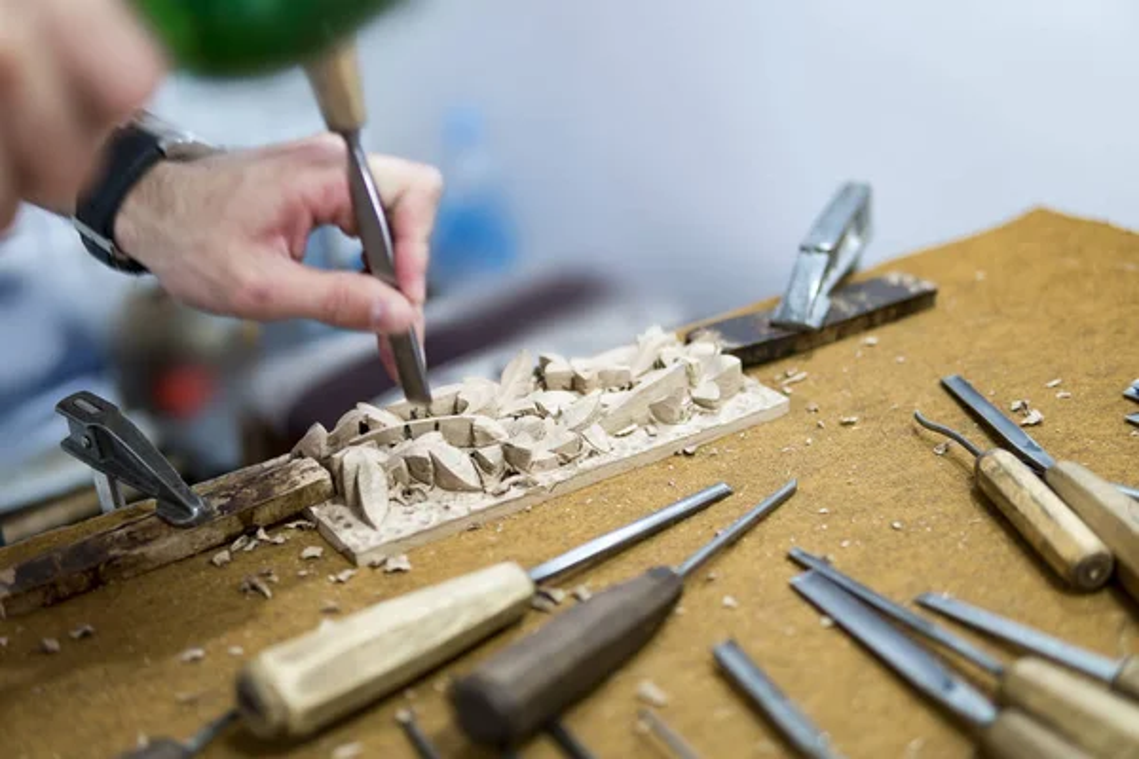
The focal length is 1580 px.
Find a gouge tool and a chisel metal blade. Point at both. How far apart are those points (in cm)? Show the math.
Gouge tool: at (412, 634), depth ≈ 66.1 cm
Chisel metal blade: at (1022, 636), depth ≈ 68.0 cm
Difference across the image ≈ 26.0 cm
Depth difference = 68.0 - 66.1 = 1.9 cm
Total distance = √(difference across the image² + depth difference²) = √(26.0² + 1.9²) = 26.1 cm
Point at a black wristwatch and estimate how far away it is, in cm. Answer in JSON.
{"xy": [124, 179], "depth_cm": 73.5}
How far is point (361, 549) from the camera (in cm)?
75.5
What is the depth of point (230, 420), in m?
1.121
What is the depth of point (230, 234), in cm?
71.5
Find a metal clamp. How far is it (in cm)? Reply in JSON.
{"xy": [126, 460], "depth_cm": 78.0}
